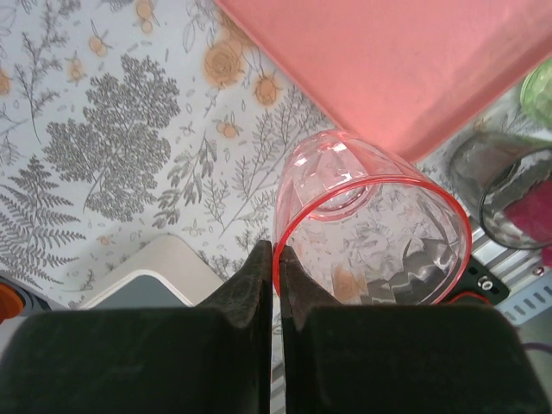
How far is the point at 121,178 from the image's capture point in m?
0.308

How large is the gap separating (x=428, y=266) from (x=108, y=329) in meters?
0.160

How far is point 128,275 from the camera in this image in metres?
0.283

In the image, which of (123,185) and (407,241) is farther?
(123,185)

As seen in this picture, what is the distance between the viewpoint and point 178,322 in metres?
0.033

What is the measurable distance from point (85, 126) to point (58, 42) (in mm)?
65

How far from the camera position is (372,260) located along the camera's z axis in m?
0.175

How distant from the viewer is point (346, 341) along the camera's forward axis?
3.1 centimetres

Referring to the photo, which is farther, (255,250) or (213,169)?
(213,169)

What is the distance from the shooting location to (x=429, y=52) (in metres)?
0.245

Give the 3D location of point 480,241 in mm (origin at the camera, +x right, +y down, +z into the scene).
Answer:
(197, 32, 317)

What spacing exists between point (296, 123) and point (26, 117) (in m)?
0.232

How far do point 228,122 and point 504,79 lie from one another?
0.213 metres

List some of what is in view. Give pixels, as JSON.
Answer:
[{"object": "pink glass", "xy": [370, 223]}]

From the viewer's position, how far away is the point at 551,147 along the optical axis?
20.2cm

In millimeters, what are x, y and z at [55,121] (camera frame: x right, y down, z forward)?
(-187, -74, 288)

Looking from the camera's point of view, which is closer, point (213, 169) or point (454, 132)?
point (454, 132)

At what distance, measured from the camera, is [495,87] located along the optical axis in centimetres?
25.0
